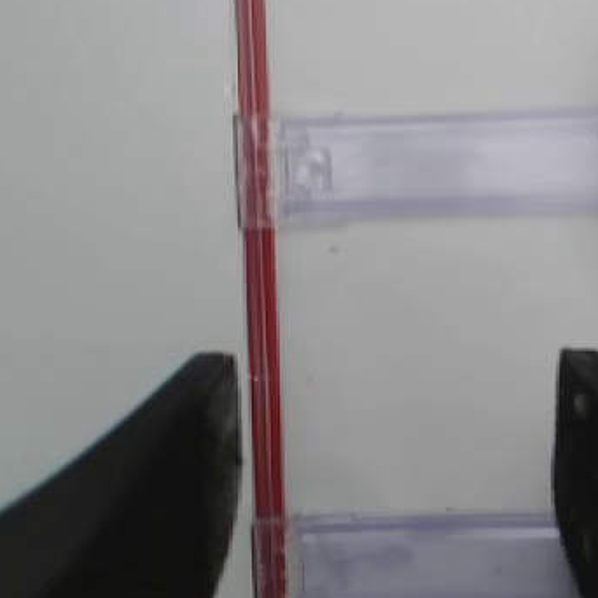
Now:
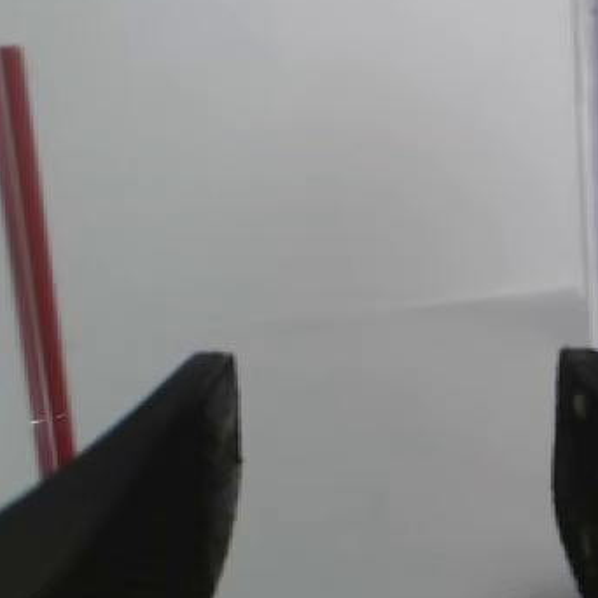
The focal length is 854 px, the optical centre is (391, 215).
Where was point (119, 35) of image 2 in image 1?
out of view
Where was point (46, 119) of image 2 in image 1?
out of view
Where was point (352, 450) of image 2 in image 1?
out of view
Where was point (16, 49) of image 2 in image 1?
out of view
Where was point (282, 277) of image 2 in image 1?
out of view
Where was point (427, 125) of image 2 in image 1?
out of view
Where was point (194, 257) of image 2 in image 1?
out of view
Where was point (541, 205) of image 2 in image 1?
out of view
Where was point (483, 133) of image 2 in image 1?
out of view
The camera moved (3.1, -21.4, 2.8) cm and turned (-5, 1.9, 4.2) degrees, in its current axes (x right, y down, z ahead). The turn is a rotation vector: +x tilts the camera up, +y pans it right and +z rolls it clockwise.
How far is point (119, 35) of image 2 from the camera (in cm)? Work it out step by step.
In image 1: out of view, so can't triangulate
Estimated depth ≈ 23.4 cm
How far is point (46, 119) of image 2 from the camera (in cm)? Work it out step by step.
In image 1: out of view, so can't triangulate
Estimated depth ≈ 23.7 cm
